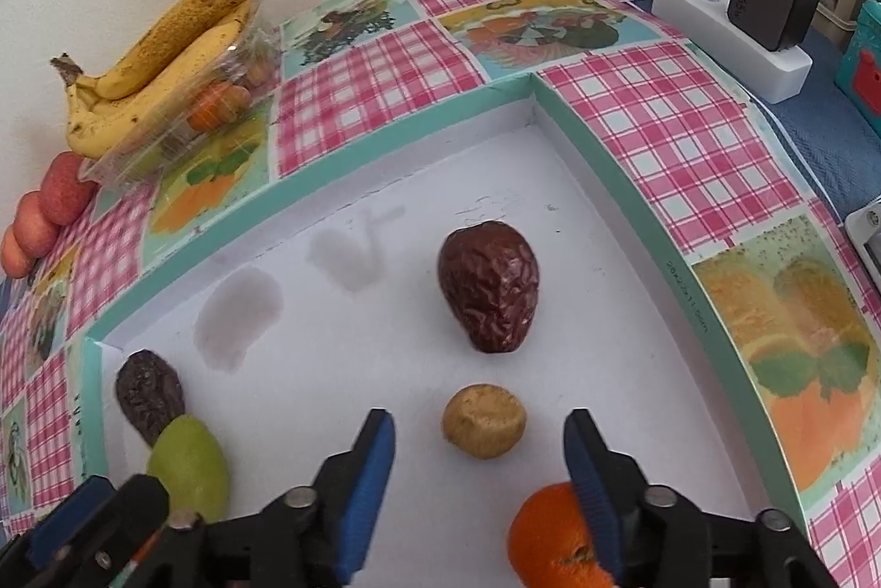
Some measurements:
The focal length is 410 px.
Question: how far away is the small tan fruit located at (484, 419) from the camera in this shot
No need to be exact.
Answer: roughly 12 cm

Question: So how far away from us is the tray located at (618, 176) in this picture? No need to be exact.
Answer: roughly 14 cm

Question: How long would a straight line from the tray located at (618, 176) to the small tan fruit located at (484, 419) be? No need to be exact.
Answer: roughly 10 cm

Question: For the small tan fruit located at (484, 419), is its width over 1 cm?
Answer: yes

